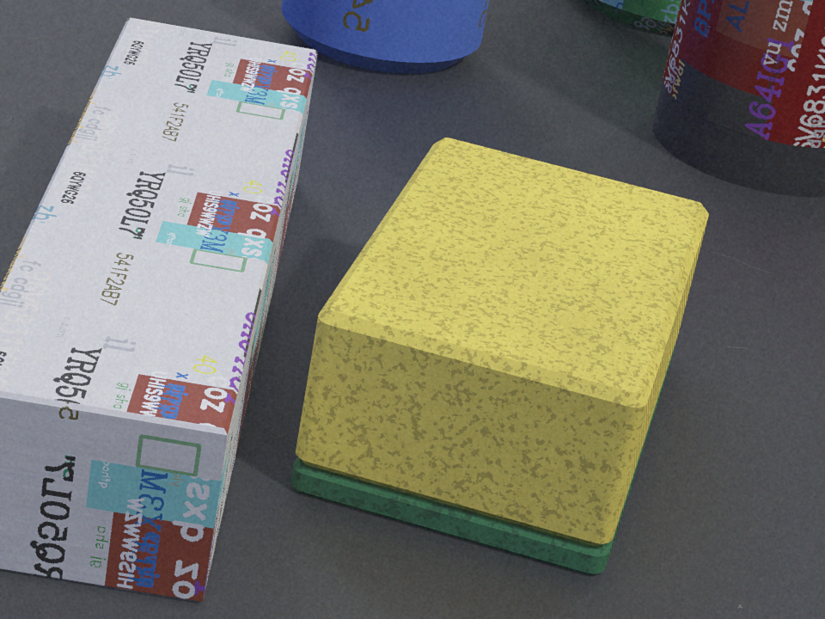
Which one is more distant from the lens: the spot at pixel (x=384, y=32) or the box at (x=146, y=309)?
Options: the box at (x=146, y=309) | the spot at pixel (x=384, y=32)
=> the spot at pixel (x=384, y=32)
Checking: how far is the sponge at (x=500, y=354) from my camera right now?
Options: 7.4 in | 15.8 in
=> 15.8 in
Need depth of the spot at pixel (x=538, y=424) from the camera.
Options: 6.1 in | 9.8 in | 25.4 in | 15.8 in
=> 15.8 in
I want to know how far the spot at pixel (x=522, y=515) is from the camera.
Options: 22.6 in | 16.2 in
=> 16.2 in
What's the spatial distance between the spot at pixel (x=27, y=613) and the sponge at (x=500, y=354)?
Options: 1.2 in | 7.0 in | 2.1 in | 3.9 in
=> 3.9 in
Looking at this photo, what's the depth of the spot at pixel (x=497, y=262)?
Options: 30.2 in | 53.4 in | 94.2 in | 17.1 in
=> 17.1 in
Could you estimate how far the spot at pixel (x=149, y=414) is from the camera?
Options: 89.5 in | 48.8 in | 14.5 in | 26.6 in
=> 14.5 in
